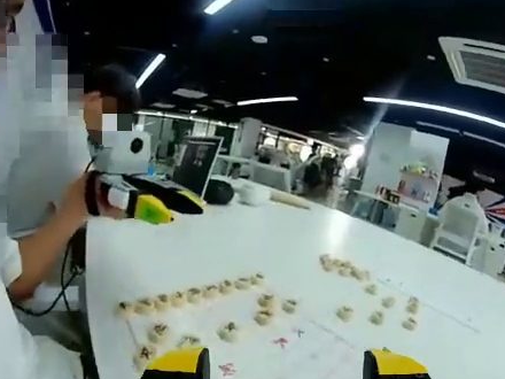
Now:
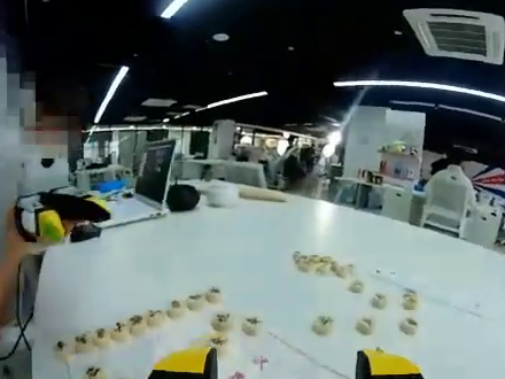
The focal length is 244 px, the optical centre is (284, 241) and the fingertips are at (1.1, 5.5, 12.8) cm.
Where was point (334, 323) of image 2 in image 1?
[352, 313]
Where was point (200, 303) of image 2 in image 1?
[247, 285]
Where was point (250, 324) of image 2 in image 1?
[290, 304]
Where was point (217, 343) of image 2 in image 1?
[265, 315]
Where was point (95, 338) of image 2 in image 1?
[158, 302]
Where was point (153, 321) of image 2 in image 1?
[209, 293]
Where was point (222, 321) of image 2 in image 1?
[267, 299]
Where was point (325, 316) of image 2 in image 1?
[347, 306]
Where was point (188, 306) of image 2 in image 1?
[237, 286]
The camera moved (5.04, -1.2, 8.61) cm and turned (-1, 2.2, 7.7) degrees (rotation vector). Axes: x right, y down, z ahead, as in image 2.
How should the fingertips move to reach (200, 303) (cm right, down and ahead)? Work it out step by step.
Same point in image 1: (247, 285)
Lens distortion: too large to triangulate
Depth ~ 32.7 cm
Right of the camera ~ -12.1 cm
Down from the camera ~ 8.9 cm
From the fingertips = (right, down, depth) - fingertips = (-12.1, 8.9, 32.7) - (1.1, 5.5, 12.8) = (-13.2, 3.4, 19.9) cm
Between the fingers? no
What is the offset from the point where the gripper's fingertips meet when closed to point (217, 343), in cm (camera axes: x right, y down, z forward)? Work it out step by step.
Same point in image 1: (265, 315)
Lens distortion: too large to triangulate
Depth ~ 25.3 cm
Right of the camera ~ -7.7 cm
Down from the camera ~ 11.6 cm
From the fingertips = (right, down, depth) - fingertips = (-7.7, 11.6, 25.3) - (1.1, 5.5, 12.8) = (-8.8, 6.1, 12.5) cm
Between the fingers? no
